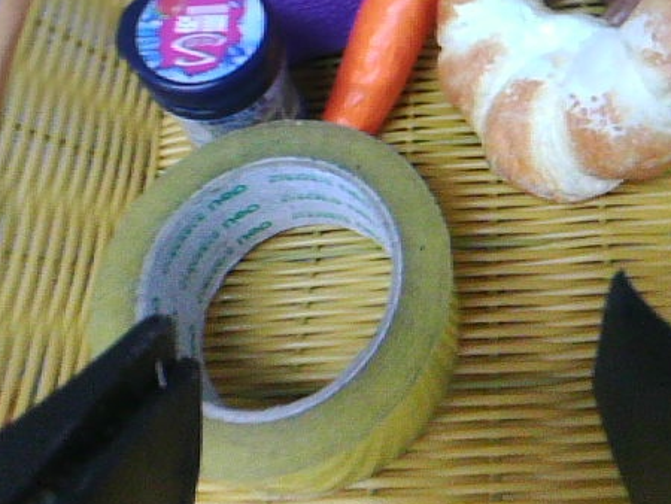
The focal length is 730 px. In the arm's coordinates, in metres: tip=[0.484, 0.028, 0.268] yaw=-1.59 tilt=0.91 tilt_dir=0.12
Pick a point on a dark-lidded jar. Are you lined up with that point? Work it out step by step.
Dark-lidded jar: pixel (200, 41)
Going straight down, the gripper lands at: (473, 482)
Error right in the picture: about -0.069 m
Error up in the picture: about 0.122 m
Picture right, in the arm's axes = (cos(yaw), sin(yaw)) = (cos(-1.59), sin(-1.59)) = (-0.019, -1.000)
Picture up, in the arm's axes = (-sin(yaw), cos(yaw)) = (1.000, -0.019)
Move = error right * picture right + error up * picture up = -0.069 * (-0.019, -1.000) + 0.122 * (1.000, -0.019) = (0.123, 0.067) m
Target = tip + move = (0.484, 0.028) + (0.123, 0.067) = (0.607, 0.095) m
Length of the move = sqrt(0.123^2 + 0.067^2) = 0.140 m
Lined up (within 0.02 m)? 0.140 >= 0.02, so no
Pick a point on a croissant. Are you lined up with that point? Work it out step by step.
Croissant: pixel (582, 103)
Going straight down, the gripper lands at: (473, 482)
Error right in the picture: about 0.046 m
Error up in the picture: about 0.098 m
Picture right, in the arm's axes = (cos(yaw), sin(yaw)) = (cos(-1.59), sin(-1.59)) = (-0.019, -1.000)
Picture up, in the arm's axes = (-sin(yaw), cos(yaw)) = (1.000, -0.019)
Move = error right * picture right + error up * picture up = 0.046 * (-0.019, -1.000) + 0.098 * (1.000, -0.019) = (0.097, -0.048) m
Target = tip + move = (0.484, 0.028) + (0.097, -0.048) = (0.581, -0.020) m
Length of the move = sqrt(0.097^2 + (-0.048)^2) = 0.108 m
Lined up (within 0.02 m)? 0.108 >= 0.02, so no
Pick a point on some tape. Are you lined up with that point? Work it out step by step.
Tape: pixel (273, 178)
Going straight down, the gripper lands at: (473, 482)
Error right in the picture: about -0.057 m
Error up in the picture: about 0.092 m
Picture right, in the arm's axes = (cos(yaw), sin(yaw)) = (cos(-1.59), sin(-1.59)) = (-0.019, -1.000)
Picture up, in the arm's axes = (-sin(yaw), cos(yaw)) = (1.000, -0.019)
Move = error right * picture right + error up * picture up = -0.057 * (-0.019, -1.000) + 0.092 * (1.000, -0.019) = (0.093, 0.055) m
Target = tip + move = (0.484, 0.028) + (0.093, 0.055) = (0.577, 0.083) m
Length of the move = sqrt(0.093^2 + 0.055^2) = 0.108 m
Lined up (within 0.02 m)? 0.108 >= 0.02, so no
